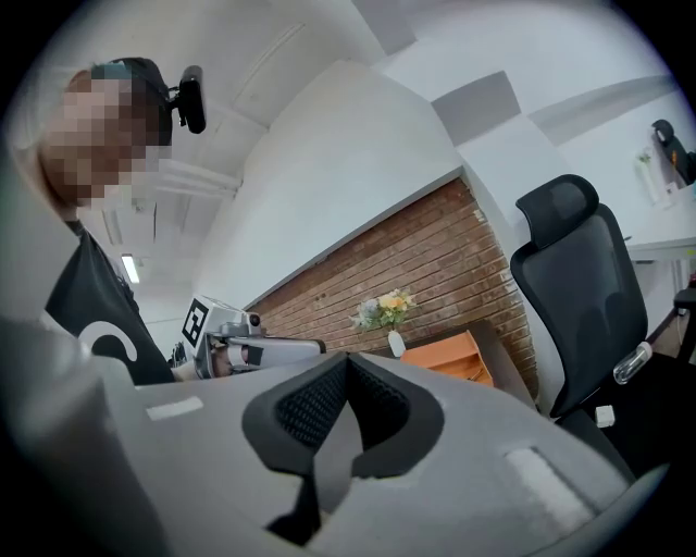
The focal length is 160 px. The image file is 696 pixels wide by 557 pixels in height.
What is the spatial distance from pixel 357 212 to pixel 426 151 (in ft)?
1.465

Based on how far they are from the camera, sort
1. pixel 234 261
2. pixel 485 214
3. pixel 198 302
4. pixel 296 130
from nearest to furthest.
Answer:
pixel 198 302
pixel 485 214
pixel 296 130
pixel 234 261

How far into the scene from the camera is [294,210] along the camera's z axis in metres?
1.060

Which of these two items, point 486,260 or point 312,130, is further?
point 312,130

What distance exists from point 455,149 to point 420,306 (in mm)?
735

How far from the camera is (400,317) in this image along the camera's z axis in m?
0.662

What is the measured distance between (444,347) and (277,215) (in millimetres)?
1301

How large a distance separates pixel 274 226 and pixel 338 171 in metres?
0.654

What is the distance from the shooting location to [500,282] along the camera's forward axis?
1.939 ft

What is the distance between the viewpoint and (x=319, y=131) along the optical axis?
3.070ft

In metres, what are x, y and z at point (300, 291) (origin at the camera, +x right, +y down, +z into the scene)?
(-0.386, 0.127, 1.242)

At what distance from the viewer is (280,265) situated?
1161 mm

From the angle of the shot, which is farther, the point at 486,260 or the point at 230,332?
the point at 486,260

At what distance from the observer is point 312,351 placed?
14.4 centimetres

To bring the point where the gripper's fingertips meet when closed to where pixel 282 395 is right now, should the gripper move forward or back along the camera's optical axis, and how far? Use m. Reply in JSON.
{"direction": "back", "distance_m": 0.050}

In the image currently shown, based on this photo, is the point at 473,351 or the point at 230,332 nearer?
the point at 230,332

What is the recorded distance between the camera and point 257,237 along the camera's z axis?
1332 millimetres

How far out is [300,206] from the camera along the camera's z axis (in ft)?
3.365

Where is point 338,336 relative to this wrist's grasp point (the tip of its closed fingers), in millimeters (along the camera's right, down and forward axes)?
(-72, 369, 968)

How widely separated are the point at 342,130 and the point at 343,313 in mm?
1183

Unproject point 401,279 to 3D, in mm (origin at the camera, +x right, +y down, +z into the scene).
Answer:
(270, 23, 841)

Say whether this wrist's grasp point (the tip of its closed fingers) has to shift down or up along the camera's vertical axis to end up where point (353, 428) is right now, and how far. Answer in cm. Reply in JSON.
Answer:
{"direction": "down", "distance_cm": 34.6}

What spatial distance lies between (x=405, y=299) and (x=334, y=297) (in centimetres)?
52.3

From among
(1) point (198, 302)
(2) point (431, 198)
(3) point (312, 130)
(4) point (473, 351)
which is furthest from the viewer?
(3) point (312, 130)

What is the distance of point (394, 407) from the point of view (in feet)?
0.208

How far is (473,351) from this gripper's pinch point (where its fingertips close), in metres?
0.437

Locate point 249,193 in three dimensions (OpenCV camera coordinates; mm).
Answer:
(-1034, -838, 1434)
